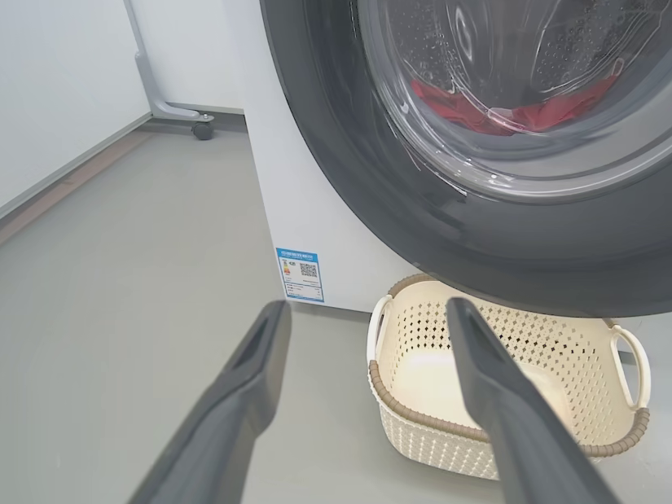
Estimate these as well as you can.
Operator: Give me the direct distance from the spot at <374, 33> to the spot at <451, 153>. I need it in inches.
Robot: Roughly 5.6 inches in a straight line.
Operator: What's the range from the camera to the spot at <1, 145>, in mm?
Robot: The depth is 800 millimeters.
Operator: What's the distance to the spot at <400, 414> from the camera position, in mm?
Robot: Somewhere near 359 millimeters.
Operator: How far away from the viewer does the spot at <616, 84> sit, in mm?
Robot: I'd say 370 millimeters.
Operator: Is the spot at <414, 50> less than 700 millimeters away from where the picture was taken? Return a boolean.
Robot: True
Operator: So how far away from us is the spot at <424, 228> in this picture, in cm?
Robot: About 44.1 centimeters from the camera.
